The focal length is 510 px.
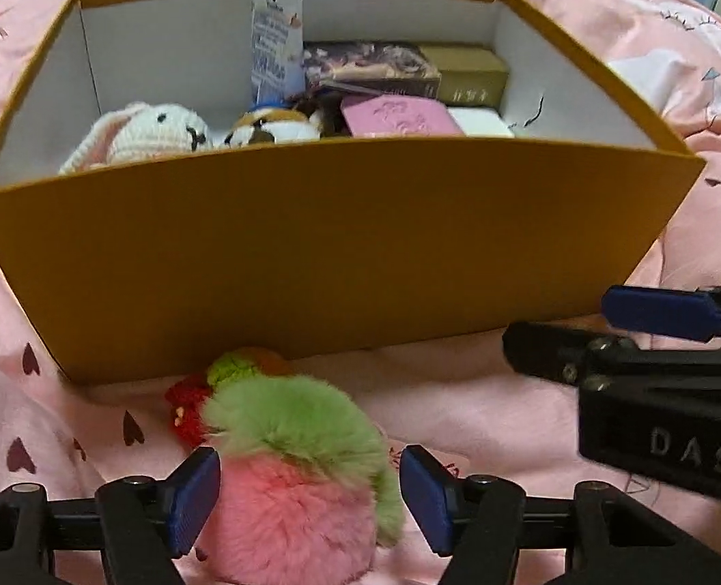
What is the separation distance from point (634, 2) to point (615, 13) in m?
0.187

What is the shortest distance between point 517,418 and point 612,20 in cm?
41.3

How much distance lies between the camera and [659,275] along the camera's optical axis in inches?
10.45

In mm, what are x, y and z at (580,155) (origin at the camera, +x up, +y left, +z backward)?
(53, -84, -177)

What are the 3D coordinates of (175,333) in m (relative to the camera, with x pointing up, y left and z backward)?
(-0.016, 0.074, -0.195)

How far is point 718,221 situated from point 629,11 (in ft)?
1.147

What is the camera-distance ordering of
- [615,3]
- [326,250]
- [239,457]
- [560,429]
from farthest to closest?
[615,3], [560,429], [326,250], [239,457]

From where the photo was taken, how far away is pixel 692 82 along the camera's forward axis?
35.2 centimetres

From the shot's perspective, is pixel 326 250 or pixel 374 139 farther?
pixel 326 250

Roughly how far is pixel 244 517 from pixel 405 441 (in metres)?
0.093

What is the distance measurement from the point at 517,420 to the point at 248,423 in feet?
0.438

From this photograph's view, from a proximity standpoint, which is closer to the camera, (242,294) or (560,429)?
(242,294)

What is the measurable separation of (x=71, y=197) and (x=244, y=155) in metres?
0.054

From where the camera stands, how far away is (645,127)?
0.231m

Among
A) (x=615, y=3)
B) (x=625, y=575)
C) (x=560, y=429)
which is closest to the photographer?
(x=625, y=575)

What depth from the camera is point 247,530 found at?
0.468 feet

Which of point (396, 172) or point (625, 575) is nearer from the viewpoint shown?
point (625, 575)

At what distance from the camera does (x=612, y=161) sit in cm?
18.4

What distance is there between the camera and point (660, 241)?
28.6cm

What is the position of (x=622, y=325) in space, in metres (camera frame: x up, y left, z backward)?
(-0.012, -0.113, -0.198)

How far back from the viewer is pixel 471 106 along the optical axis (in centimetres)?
35.0

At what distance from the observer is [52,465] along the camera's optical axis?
0.128 meters

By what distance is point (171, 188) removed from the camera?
143 millimetres
